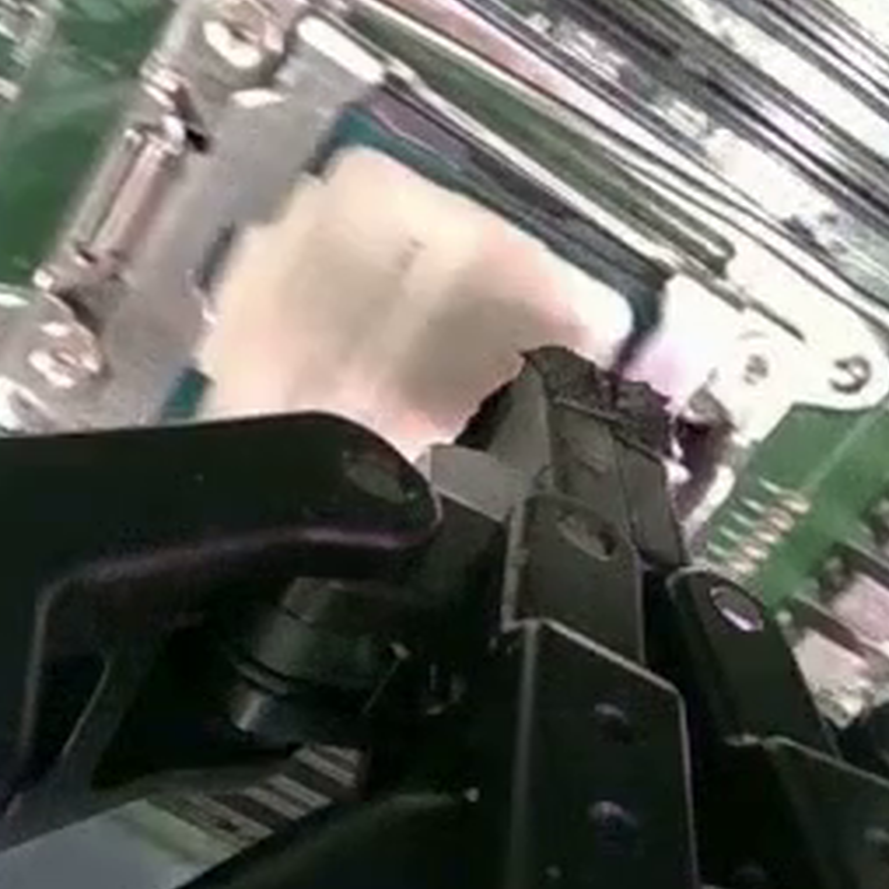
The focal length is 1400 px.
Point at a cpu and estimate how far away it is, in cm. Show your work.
Position in the image: (358, 285)
Edge pixels: (222, 270), (617, 350)
Apparent size = sqrt((617 - 222)^2 + (350 - 270)^2) = 403 px
Real size: about 4.8 cm
Distance from the camera = focal length * real size / apparent size = 1400 * 4.8 / 403 = 16.7 cm
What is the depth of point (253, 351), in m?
0.17
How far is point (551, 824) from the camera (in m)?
0.08
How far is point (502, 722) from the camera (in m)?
0.09
